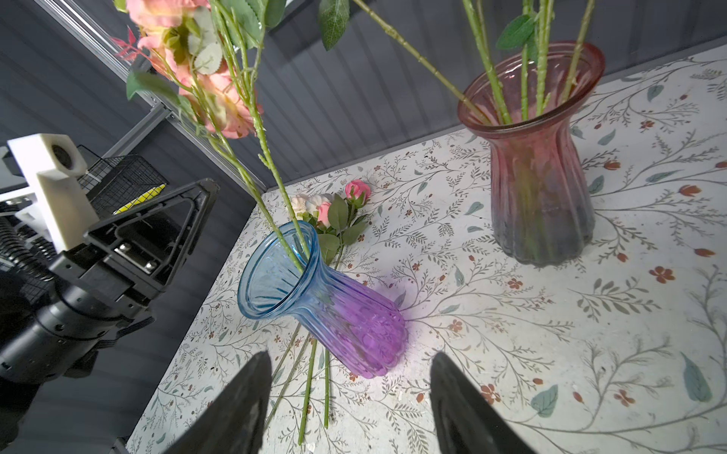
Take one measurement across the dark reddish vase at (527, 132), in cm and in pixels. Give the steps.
True size ≈ 20.8 cm
Opposite edges: (519, 261), (532, 62)
Apparent size = √((532 − 519)² + (261 − 62)²) = 199 px
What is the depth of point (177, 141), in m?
0.779
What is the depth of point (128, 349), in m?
0.639
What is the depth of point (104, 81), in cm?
66.0
